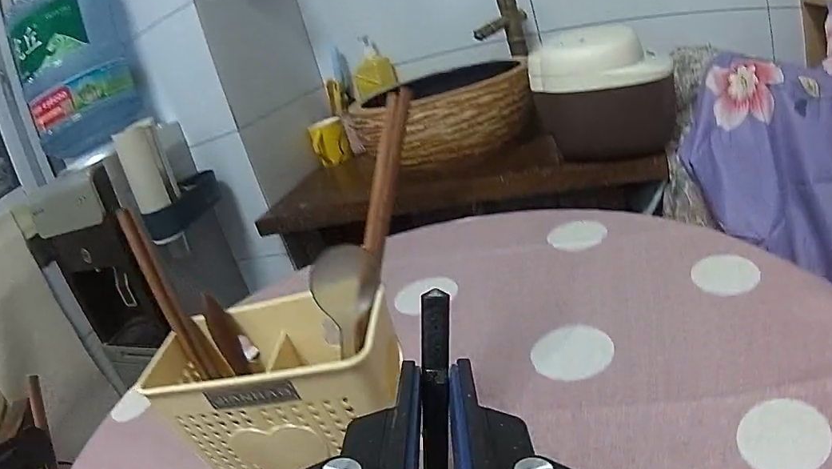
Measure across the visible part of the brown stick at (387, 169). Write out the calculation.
True span ≈ 9.0 cm
Edges: (373, 257), (400, 88)
Span in the image = √((400 - 373)² + (257 - 88)²) = 171 px
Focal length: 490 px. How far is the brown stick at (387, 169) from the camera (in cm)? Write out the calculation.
Distance = focal length · true span / span in the image = 490 · 9.0 / 171 = 25.8 cm
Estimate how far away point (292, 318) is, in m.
0.279
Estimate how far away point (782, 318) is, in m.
0.337
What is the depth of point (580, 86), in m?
0.657
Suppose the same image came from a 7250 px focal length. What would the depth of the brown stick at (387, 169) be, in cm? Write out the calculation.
Distance = focal length · true span / span in the image = 7250 · 9.0 / 171 = 381.6 cm
